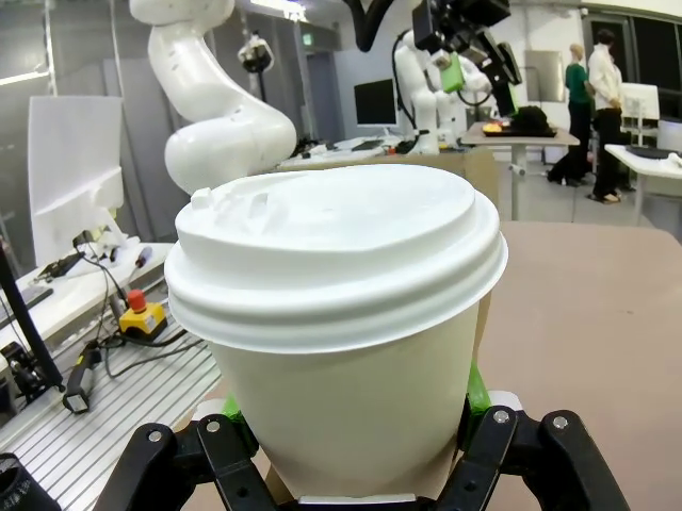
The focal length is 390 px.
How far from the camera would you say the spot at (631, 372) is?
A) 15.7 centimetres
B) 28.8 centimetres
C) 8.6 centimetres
B
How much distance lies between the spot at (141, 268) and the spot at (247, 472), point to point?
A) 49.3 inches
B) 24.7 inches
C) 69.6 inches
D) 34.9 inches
D
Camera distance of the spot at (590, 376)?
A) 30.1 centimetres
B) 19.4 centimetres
A
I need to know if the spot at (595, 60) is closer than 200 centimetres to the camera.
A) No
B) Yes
A
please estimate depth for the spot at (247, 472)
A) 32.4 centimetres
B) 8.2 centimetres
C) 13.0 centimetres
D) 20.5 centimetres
B
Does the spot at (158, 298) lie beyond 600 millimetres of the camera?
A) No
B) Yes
B
